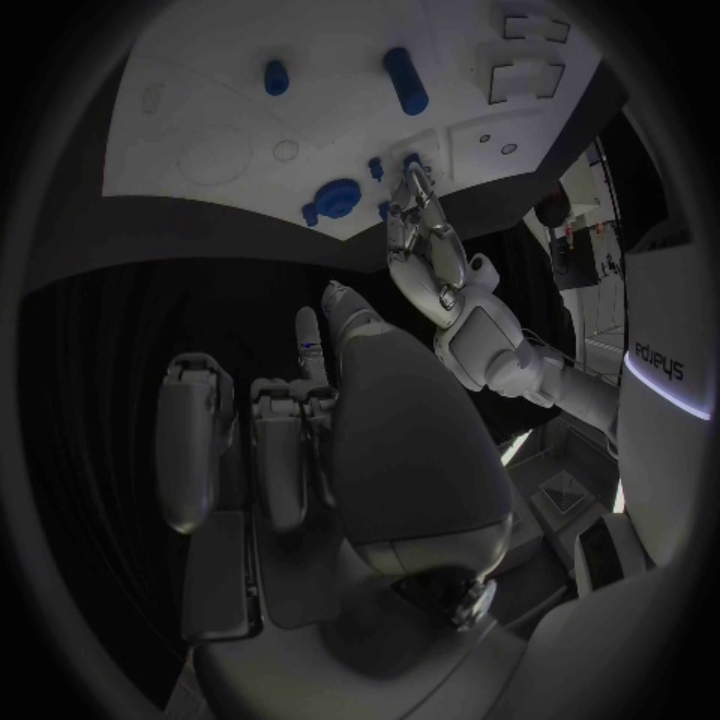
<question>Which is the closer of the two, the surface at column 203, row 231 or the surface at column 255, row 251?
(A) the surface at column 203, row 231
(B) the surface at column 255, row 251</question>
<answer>A</answer>
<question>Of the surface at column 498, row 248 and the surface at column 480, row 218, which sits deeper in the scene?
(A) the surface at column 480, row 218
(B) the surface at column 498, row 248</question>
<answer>B</answer>
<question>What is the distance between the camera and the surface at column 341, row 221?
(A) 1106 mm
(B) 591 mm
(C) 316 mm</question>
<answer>C</answer>
